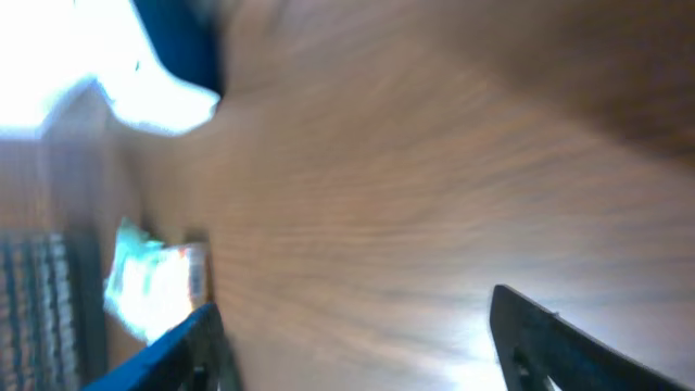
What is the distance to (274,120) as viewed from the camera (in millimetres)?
268

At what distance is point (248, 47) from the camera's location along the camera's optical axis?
0.28 metres

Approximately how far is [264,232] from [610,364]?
0.829 ft

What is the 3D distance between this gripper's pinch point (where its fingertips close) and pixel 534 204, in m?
0.11

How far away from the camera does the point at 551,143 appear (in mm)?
151

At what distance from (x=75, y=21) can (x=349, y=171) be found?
0.887 ft

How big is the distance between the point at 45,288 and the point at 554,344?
2.176 ft

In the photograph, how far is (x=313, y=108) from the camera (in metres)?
0.24

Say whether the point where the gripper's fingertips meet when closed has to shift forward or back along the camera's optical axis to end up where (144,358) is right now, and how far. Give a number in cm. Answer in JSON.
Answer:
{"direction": "back", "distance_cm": 2.9}

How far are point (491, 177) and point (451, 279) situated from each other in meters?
0.06

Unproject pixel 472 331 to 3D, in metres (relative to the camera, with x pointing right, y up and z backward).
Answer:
(0.066, -0.071, -0.180)

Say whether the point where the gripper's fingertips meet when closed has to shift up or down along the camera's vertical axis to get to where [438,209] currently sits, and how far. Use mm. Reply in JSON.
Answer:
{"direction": "up", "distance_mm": 27}

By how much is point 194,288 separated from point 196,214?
0.07 meters

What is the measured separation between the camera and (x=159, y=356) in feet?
0.22

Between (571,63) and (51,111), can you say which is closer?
(571,63)

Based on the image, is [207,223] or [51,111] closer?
[207,223]

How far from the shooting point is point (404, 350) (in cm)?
20.7

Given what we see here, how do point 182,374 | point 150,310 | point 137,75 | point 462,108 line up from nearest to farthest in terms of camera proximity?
1. point 182,374
2. point 462,108
3. point 137,75
4. point 150,310

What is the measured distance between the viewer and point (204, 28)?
30.8cm

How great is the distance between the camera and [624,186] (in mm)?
137

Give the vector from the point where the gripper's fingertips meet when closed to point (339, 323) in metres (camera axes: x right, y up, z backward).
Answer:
(-0.003, -0.053, -0.144)

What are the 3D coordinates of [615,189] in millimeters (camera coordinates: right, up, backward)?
(107, 2, -138)

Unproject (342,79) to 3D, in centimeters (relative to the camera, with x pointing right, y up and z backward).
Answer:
(-0.1, 7.2, -22.3)

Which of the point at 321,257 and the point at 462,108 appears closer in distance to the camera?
the point at 462,108

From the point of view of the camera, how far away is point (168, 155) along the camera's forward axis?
1.267 feet

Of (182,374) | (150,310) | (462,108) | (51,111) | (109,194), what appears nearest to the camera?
(182,374)

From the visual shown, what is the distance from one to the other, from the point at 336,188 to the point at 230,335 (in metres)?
0.20
